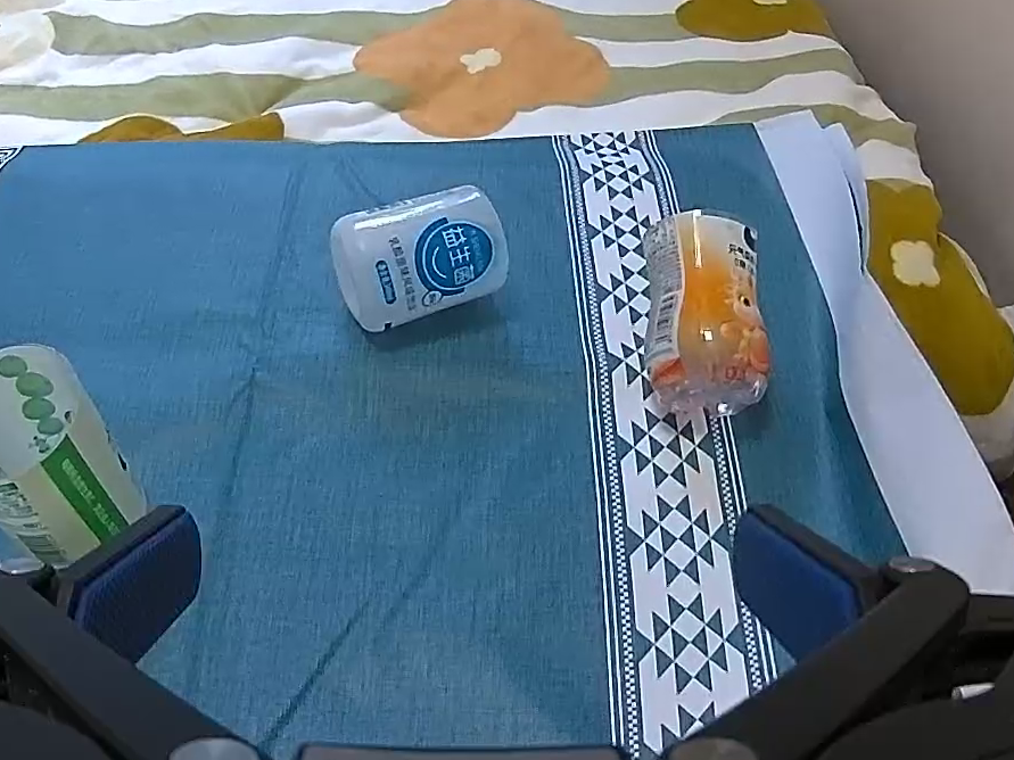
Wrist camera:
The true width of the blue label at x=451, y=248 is 4 cm.
